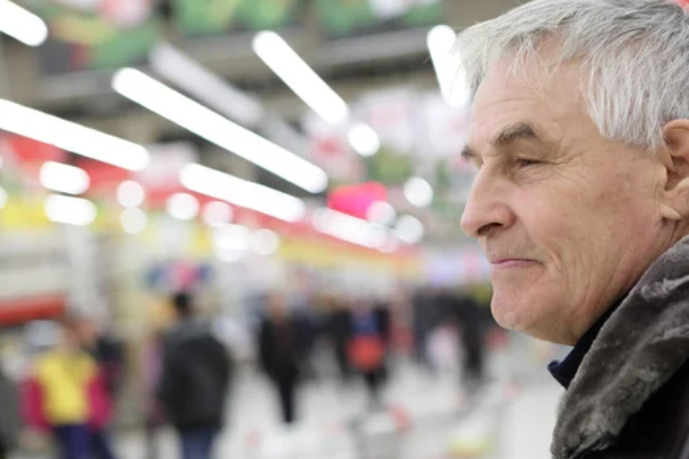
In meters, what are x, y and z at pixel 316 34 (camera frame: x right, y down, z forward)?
(-0.26, -1.82, 9.21)

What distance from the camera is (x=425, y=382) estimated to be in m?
19.3

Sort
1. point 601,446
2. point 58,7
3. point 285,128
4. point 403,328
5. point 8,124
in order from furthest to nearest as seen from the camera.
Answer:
1. point 403,328
2. point 285,128
3. point 8,124
4. point 58,7
5. point 601,446

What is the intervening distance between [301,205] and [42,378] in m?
17.9

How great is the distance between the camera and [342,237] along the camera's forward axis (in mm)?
36037

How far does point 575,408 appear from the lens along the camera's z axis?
1101mm

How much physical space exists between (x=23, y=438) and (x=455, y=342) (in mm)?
10363

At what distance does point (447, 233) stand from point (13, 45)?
69.0ft

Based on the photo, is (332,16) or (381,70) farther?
(381,70)

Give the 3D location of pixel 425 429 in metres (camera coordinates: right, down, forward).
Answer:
(0.49, 1.21, 5.96)

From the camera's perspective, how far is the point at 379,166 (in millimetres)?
15224

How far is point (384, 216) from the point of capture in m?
27.2

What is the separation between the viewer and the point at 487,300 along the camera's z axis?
74.7 ft

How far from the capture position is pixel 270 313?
36.6 feet

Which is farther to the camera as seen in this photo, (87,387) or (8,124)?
(8,124)

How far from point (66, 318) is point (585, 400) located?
27.5 ft

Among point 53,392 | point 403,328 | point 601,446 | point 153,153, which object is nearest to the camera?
point 601,446

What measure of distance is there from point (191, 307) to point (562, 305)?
561cm

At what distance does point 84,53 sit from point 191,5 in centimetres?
90

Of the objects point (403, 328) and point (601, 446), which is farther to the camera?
point (403, 328)

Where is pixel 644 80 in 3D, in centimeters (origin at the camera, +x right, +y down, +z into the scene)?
(36, -18, 117)

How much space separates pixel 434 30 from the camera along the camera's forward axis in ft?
22.8

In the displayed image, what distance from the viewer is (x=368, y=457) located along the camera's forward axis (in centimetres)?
556
